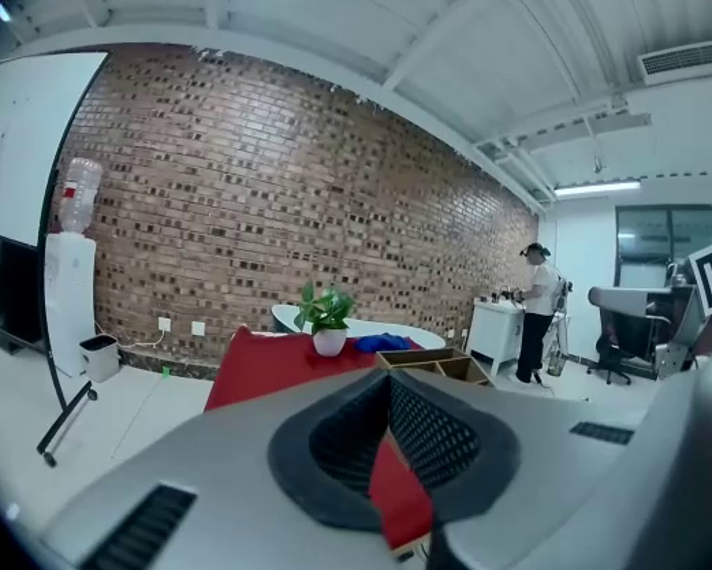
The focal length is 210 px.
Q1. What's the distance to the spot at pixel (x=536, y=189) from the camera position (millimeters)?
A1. About 3206 mm.

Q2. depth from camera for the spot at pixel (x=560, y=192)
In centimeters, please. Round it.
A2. About 241 cm.

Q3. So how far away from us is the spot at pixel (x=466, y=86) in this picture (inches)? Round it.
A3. About 61 in.

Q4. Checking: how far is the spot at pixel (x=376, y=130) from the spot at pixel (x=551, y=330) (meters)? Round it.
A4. About 3.97 m.

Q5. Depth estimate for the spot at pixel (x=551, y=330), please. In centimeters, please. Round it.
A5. About 258 cm.

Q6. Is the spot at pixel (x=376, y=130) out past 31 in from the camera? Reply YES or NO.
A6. YES.

